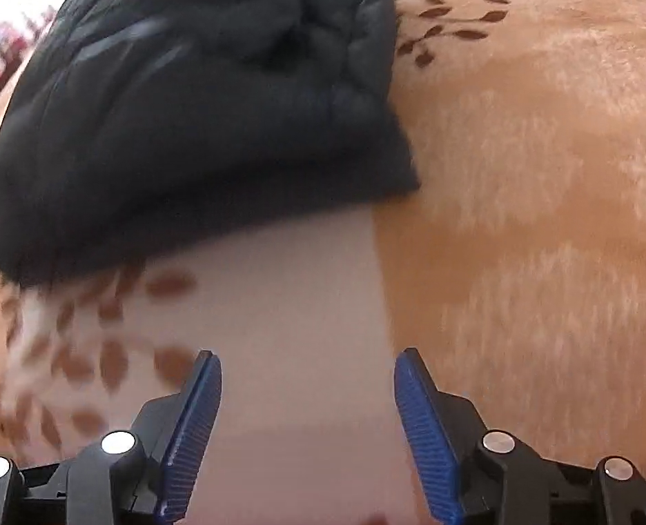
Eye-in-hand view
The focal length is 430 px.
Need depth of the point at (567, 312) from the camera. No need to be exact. 159 millimetres
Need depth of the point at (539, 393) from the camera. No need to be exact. 153 millimetres
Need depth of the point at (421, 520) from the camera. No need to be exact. 145 millimetres
